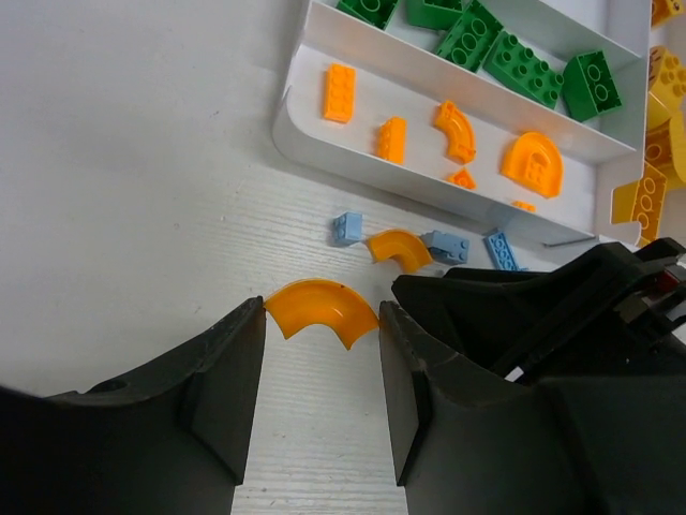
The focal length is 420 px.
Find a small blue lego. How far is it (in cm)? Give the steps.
Location: (348, 224)
Opposite edges: (347, 212), (347, 245)
Apparent span = 245 - 212 = 33 px
True span: about 1.9 cm
Depth = focal length * true span / apparent span = 420 * 1.9 / 33 = 24.2 cm
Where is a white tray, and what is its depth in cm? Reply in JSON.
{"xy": [403, 81], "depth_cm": 27.7}
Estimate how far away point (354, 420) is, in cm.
24.5
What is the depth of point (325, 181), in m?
0.25
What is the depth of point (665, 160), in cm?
33.7
